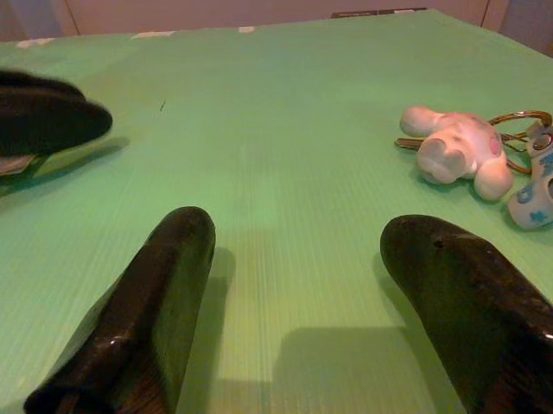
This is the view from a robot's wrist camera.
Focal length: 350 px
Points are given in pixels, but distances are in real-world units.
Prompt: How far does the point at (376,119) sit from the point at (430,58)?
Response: 14.1 cm

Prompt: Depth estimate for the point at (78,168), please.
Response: 17.6 cm

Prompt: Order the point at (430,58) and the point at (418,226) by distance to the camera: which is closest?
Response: the point at (418,226)

